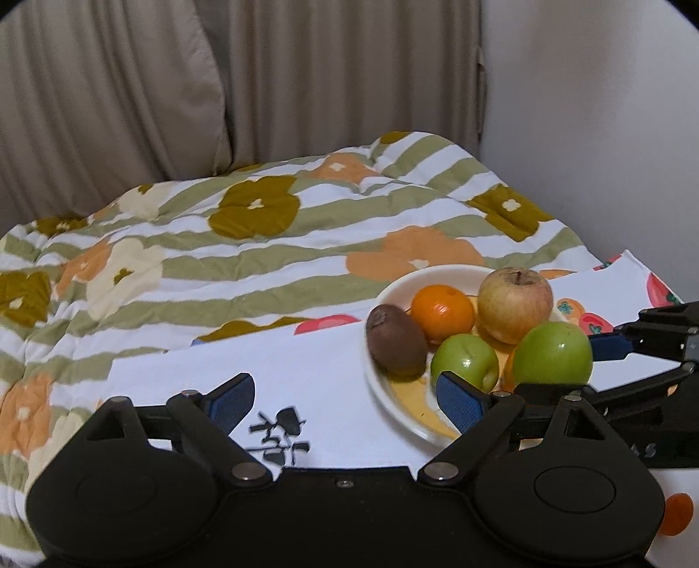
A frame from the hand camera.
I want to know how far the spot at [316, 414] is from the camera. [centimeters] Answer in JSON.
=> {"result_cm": 25.4}
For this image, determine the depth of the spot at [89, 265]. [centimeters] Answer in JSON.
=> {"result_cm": 71.6}
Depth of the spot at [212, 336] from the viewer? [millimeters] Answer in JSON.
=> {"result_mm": 574}
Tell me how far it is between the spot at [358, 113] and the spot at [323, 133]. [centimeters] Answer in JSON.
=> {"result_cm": 16.2}
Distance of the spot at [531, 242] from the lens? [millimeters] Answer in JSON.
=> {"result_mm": 679}
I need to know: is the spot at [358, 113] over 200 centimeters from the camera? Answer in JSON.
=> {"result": false}
